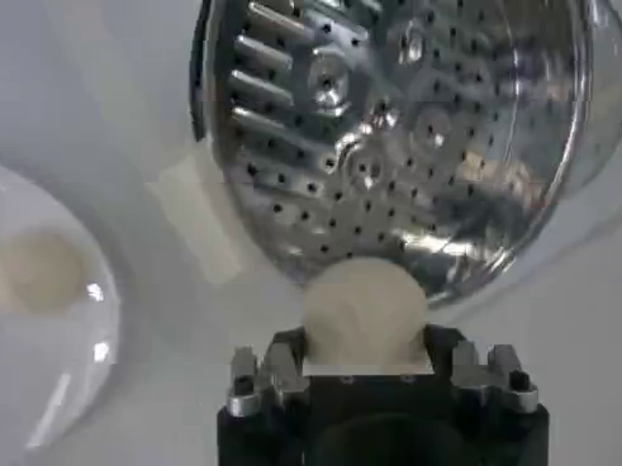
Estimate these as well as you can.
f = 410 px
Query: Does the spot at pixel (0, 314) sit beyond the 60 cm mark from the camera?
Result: no
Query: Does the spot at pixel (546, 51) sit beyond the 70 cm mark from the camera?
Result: no
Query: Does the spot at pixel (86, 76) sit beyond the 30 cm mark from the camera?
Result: yes
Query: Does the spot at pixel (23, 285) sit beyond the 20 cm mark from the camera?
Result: yes
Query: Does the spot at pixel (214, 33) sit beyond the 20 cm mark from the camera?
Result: yes
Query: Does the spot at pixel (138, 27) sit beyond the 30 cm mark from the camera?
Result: yes
